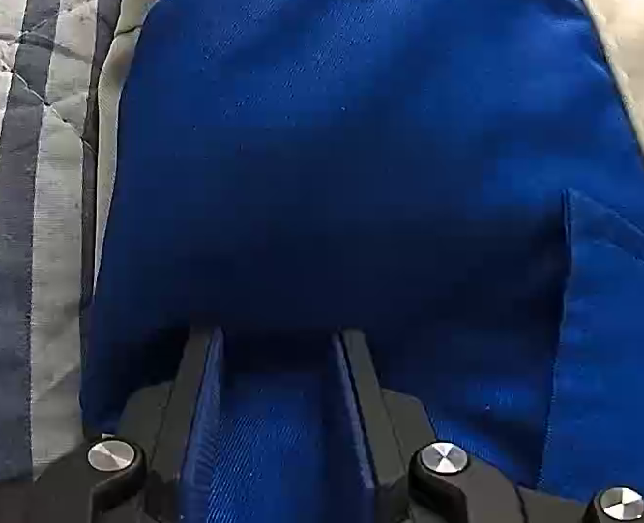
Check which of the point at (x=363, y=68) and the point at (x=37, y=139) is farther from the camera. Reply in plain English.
The point at (x=37, y=139), by depth.

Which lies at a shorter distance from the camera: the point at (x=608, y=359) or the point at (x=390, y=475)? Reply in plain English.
That's the point at (x=390, y=475).

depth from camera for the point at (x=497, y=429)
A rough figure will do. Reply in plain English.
Somewhere near 0.12 m.

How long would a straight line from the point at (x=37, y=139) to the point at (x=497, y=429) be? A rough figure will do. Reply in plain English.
Somewhere around 0.13 m.

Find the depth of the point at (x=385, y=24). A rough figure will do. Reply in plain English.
I'd estimate 0.12 m.

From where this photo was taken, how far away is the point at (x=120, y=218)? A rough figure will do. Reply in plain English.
Roughly 0.11 m.

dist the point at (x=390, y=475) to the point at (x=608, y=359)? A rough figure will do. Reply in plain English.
approx 0.08 m

